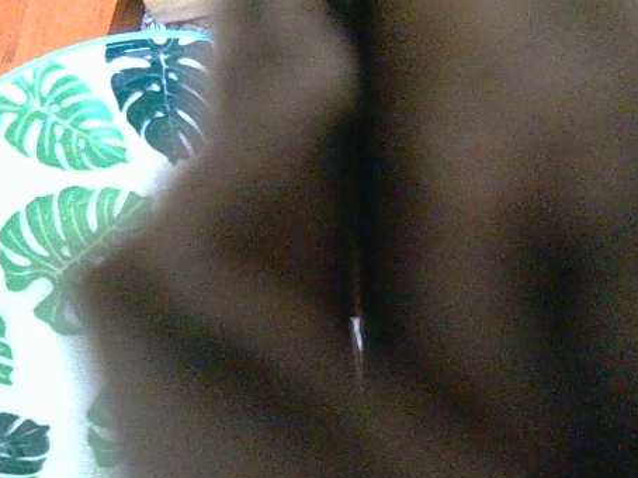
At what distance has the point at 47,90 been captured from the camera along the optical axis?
14.1cm

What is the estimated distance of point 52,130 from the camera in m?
0.145

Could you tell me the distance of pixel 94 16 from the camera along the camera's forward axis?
0.616 ft

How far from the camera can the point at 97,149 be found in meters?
0.151

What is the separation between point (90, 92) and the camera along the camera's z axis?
14.3 cm

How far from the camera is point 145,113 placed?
14.8 cm

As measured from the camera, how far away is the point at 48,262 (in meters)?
0.149

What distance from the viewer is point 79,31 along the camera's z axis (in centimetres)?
18.6
